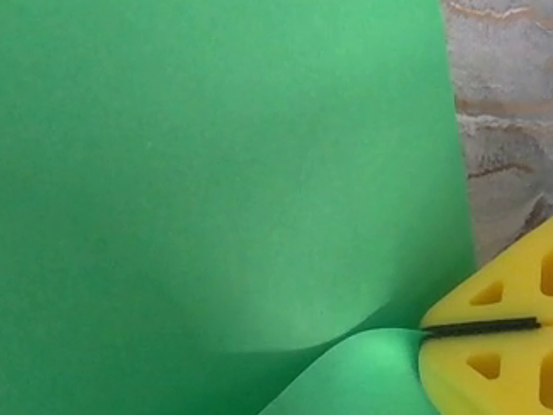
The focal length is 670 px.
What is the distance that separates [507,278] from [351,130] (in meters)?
0.037

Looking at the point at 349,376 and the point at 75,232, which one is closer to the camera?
the point at 75,232

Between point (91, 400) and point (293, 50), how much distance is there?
5.9cm

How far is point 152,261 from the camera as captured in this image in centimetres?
9.7

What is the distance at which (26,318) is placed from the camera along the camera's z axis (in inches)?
3.56

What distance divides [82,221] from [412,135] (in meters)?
0.057

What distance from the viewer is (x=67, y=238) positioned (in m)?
0.091

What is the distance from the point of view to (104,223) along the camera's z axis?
9.4cm

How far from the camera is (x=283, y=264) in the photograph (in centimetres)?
10.8

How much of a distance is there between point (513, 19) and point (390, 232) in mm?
48

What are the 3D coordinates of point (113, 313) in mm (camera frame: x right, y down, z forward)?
(-23, 15, 96)

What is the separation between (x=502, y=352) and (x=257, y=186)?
0.047 m

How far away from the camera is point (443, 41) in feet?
0.385

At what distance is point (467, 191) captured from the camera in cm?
12.5

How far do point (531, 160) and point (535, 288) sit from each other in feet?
0.115

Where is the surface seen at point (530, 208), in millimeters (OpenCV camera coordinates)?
(53, 0, 134)

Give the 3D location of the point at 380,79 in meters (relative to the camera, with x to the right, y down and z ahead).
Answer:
(0.018, -0.021, 0.112)

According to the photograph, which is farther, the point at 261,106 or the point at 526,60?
the point at 526,60

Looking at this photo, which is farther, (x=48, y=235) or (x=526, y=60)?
(x=526, y=60)

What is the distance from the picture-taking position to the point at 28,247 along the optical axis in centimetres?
8.9

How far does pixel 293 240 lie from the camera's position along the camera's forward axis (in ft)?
0.354
